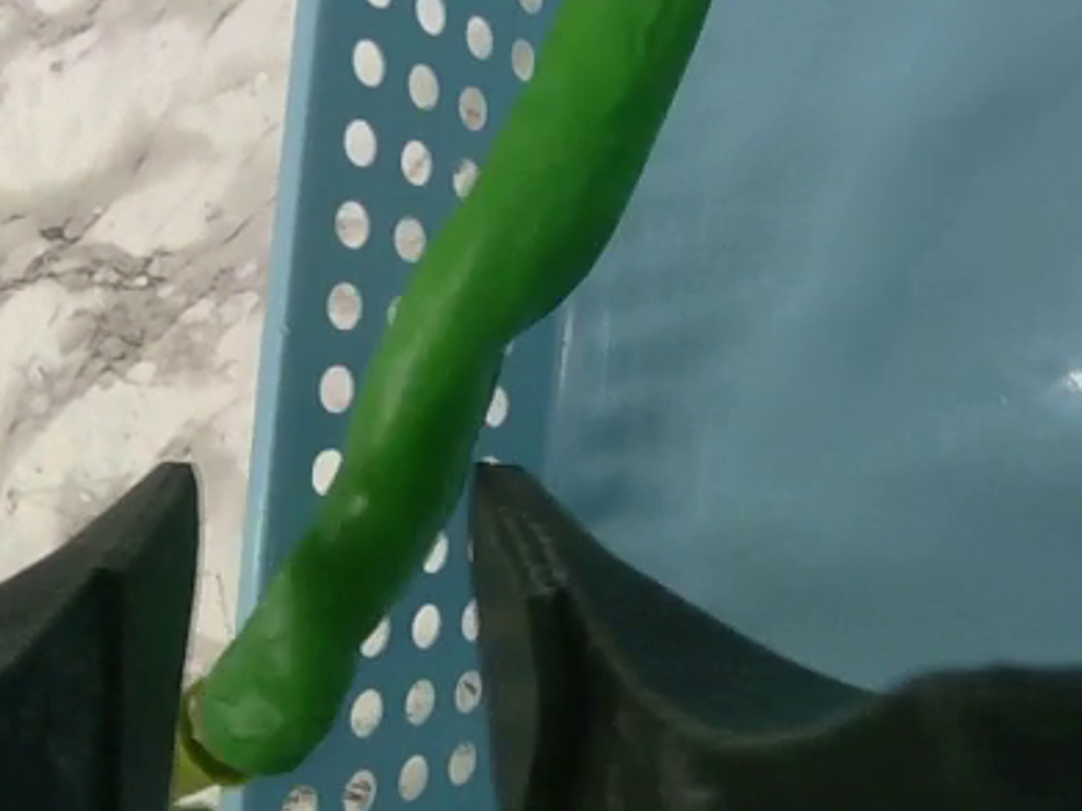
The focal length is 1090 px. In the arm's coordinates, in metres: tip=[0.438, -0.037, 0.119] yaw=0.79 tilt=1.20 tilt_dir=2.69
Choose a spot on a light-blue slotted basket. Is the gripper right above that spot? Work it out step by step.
Light-blue slotted basket: pixel (897, 380)
Spot straight below the gripper: (650, 504)
Offset right in the image ~ 0.050 m
Offset up in the image ~ 0.021 m
Image right, in the arm's axes = (cos(yaw), sin(yaw)) = (cos(0.79), sin(0.79)) = (0.704, 0.710)
Image up, in the arm's axes = (-sin(yaw), cos(yaw)) = (-0.710, 0.704)
Move = offset right * image right + offset up * image up = 0.050 * (0.704, 0.710) + 0.021 * (-0.710, 0.704) = (0.020, 0.050) m
New position = tip + move = (0.438, -0.037) + (0.020, 0.050) = (0.458, 0.013) m
Distance to move = sqrt(0.020**2 + 0.050**2) = 0.054 m
Lined up (within 0.02 m)? 0.054 >= 0.02, so no
